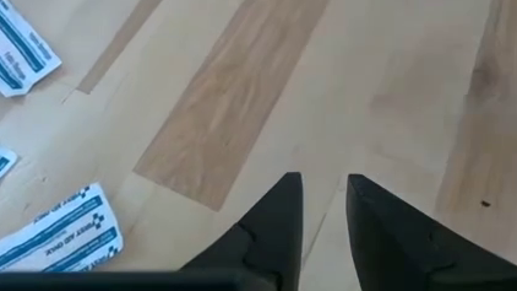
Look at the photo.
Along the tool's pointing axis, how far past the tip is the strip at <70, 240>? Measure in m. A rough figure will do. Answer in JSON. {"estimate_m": 0.04}
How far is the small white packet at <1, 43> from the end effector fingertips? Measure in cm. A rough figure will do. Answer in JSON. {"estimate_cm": 21}
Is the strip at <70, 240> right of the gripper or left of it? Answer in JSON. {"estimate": "left"}
